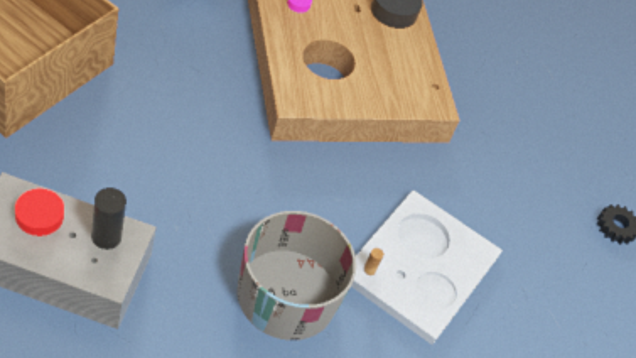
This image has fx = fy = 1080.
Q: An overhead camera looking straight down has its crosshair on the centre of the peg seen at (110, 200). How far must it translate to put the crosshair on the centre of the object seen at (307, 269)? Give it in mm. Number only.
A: 132
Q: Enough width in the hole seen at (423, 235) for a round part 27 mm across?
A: Yes.
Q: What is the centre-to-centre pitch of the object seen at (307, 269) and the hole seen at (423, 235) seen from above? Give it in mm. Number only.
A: 119
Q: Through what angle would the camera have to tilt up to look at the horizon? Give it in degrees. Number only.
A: 51
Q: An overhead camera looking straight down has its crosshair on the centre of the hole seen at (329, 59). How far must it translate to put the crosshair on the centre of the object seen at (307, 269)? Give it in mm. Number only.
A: 212
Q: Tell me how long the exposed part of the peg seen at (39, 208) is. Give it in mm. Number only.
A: 9
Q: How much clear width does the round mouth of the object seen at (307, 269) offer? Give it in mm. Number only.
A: 73
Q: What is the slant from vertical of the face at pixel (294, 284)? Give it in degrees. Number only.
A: 90
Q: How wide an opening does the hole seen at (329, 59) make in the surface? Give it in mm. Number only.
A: 44
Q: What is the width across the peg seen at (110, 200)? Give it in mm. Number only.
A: 21
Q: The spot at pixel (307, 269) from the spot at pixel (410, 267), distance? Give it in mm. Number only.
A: 76
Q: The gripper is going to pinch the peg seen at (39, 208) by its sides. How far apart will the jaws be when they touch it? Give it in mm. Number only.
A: 33
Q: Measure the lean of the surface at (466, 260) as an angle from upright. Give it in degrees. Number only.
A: 90
